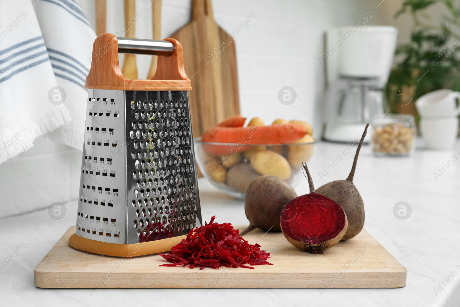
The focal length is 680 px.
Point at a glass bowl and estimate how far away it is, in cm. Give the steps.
Location: (250, 163)
Endpoints: (198, 165), (310, 158)
Apparent span = √((310 − 198)² + (165 − 158)²) = 112 px
Actual span ≈ 17.6 cm
Depth = focal length × actual span ÷ apparent span = 680 × 17.6 ÷ 112 = 106.9 cm
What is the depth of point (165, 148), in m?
0.81
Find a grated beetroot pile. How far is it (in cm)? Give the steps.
Location: (215, 248)
Endpoints: (158, 253), (269, 254)
Apparent span = √((269 − 158)² + (254 − 253)²) = 111 px
Actual span ≈ 12.7 cm
Depth = focal length × actual span ÷ apparent span = 680 × 12.7 ÷ 111 = 77.8 cm
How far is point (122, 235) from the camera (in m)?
0.77
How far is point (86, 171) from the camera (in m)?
0.81
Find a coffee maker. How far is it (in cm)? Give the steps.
Location: (356, 78)
Endpoints: (340, 141), (369, 26)
Apparent span = √((369 − 340)² + (141 − 26)²) = 119 px
Actual span ≈ 32.6 cm
Depth = focal length × actual span ÷ apparent span = 680 × 32.6 ÷ 119 = 186.3 cm
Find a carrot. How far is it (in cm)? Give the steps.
Location: (250, 136)
Endpoints: (202, 141), (306, 130)
Apparent span = √((306 − 202)² + (141 − 130)²) = 105 px
Actual span ≈ 16.1 cm
Depth = focal length × actual span ÷ apparent span = 680 × 16.1 ÷ 105 = 104.3 cm
